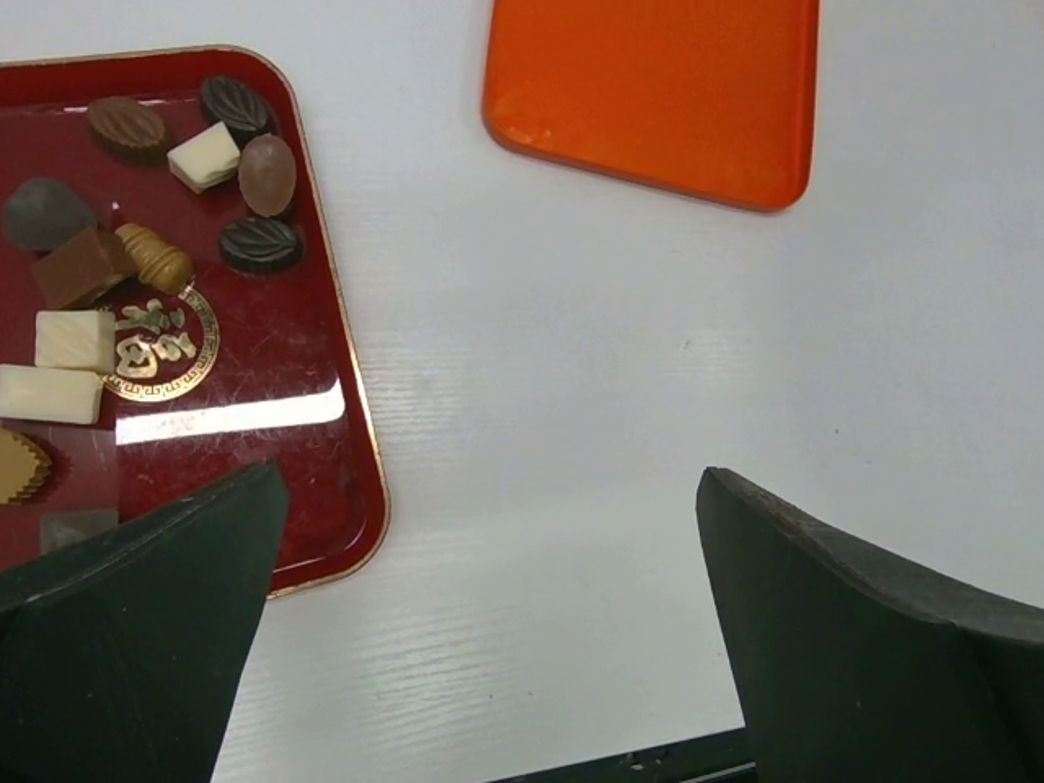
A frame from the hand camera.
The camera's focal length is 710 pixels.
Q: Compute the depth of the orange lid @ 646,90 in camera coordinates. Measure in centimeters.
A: 37.9 centimeters.
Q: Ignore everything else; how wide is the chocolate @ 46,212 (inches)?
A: 1.2 inches.
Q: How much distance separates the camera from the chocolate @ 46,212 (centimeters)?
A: 28.2 centimeters.
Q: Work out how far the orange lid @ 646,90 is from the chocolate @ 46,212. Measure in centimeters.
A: 29.2 centimeters.
